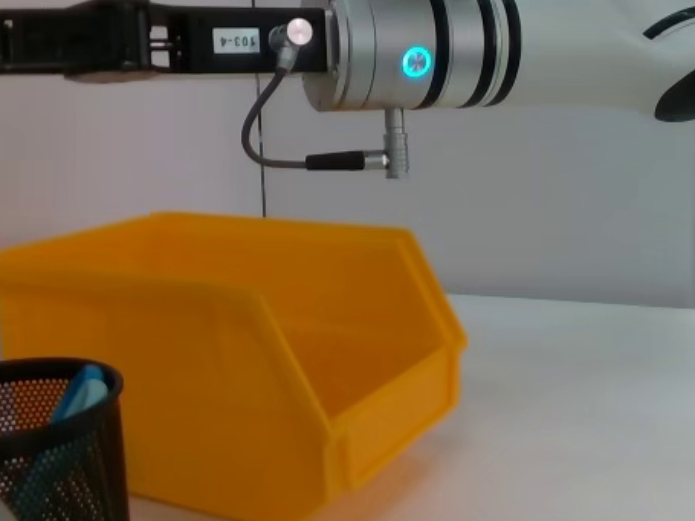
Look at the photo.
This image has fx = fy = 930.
(1) Estimate the bin's real width, not how big it looks in the image. I need it in inches.
Solution: The physical width of the bin comes out to 9.0 inches.
(2) Camera-to-bin range (inches)?
Solution: The bin appears at a camera distance of 16.5 inches.
